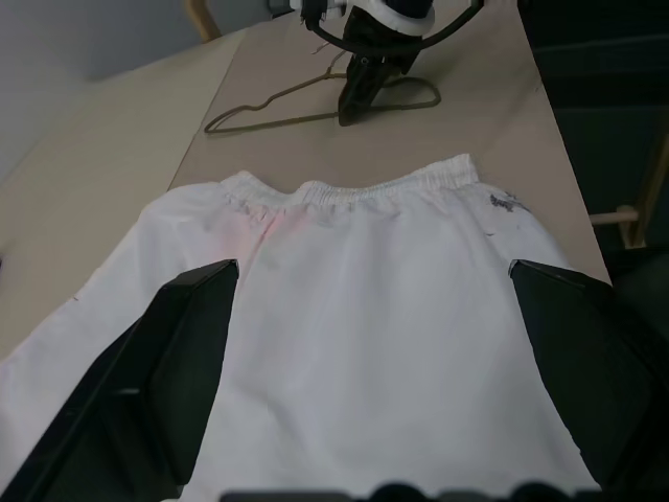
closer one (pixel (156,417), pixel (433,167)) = Pixel (156,417).
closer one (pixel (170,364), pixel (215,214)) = Pixel (170,364).
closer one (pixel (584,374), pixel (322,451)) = Pixel (584,374).
